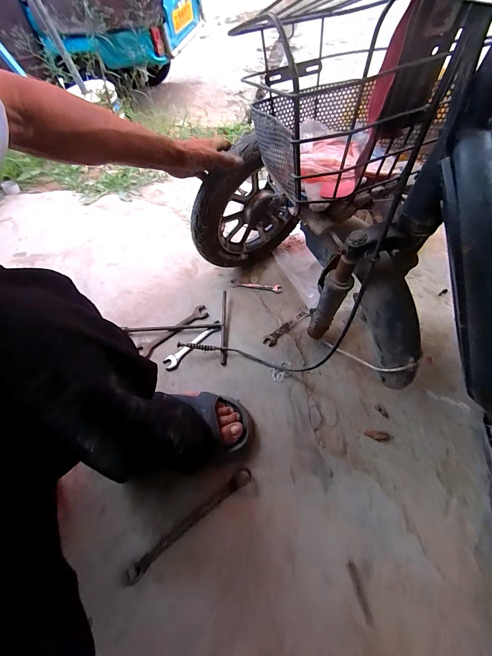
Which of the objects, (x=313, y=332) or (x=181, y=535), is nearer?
(x=181, y=535)

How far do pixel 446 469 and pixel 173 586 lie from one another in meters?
0.459

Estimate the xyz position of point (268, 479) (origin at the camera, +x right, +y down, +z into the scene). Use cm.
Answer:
(3.8, 24.8, 53.3)

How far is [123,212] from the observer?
989 millimetres

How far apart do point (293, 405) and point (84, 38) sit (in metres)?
2.027

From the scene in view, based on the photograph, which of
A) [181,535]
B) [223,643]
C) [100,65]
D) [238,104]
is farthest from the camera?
[238,104]

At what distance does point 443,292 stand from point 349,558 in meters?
0.582

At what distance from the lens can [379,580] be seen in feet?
1.499

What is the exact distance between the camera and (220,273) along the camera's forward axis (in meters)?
0.803

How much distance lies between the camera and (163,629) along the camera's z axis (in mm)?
442

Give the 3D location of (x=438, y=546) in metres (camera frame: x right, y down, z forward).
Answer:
(0.282, 0.309, 0.474)

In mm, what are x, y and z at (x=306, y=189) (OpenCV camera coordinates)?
(92, -214, 404)

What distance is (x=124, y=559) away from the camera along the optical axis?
1.557ft

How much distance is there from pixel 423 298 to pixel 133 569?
2.510 ft

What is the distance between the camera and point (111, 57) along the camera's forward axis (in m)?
1.384

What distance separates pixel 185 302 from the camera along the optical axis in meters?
0.740

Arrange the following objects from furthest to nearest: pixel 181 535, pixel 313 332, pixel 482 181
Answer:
pixel 313 332
pixel 181 535
pixel 482 181

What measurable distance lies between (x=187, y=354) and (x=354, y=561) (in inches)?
17.56

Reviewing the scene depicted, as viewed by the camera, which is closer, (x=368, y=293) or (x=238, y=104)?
(x=368, y=293)

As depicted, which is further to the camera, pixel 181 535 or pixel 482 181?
pixel 181 535

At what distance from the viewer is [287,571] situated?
46.8cm

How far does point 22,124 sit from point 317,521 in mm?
679

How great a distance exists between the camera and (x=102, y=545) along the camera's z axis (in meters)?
0.484
